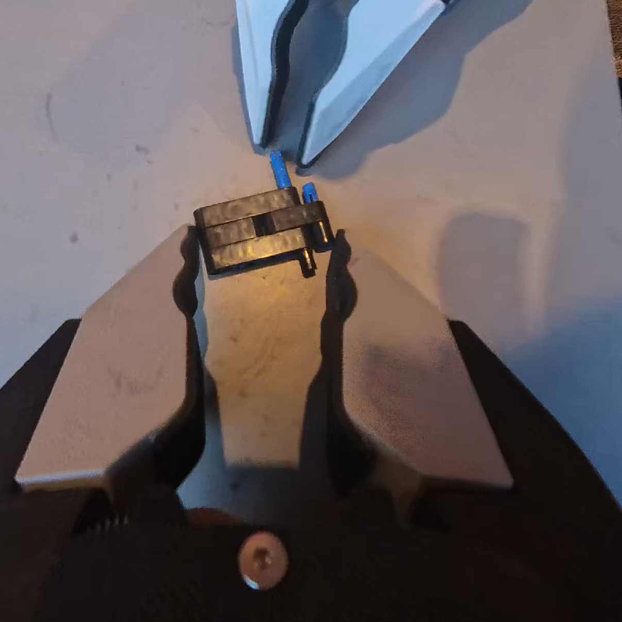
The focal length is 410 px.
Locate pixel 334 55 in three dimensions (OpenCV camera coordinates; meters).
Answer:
(0.009, -0.107, 0.164)

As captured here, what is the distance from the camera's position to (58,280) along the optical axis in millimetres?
140

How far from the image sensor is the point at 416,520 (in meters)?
0.071

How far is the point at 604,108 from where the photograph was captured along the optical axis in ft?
0.573

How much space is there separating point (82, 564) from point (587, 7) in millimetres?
255

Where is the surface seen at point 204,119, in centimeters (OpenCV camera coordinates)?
(-4.3, -7.7, 15.4)

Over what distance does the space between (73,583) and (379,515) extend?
40 mm

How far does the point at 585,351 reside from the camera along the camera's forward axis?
15.9 cm

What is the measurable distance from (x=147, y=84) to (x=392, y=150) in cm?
10.2

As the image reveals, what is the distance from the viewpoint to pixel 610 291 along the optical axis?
6.45 inches

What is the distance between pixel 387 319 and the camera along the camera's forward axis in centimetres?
9.6

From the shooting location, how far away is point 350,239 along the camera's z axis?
12.3 cm

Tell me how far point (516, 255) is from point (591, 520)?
0.115m

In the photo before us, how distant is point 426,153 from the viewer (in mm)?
163

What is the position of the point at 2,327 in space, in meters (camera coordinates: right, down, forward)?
(-0.108, 0.005, 0.135)

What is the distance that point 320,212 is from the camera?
0.147 metres

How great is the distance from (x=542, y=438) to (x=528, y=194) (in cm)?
12.1
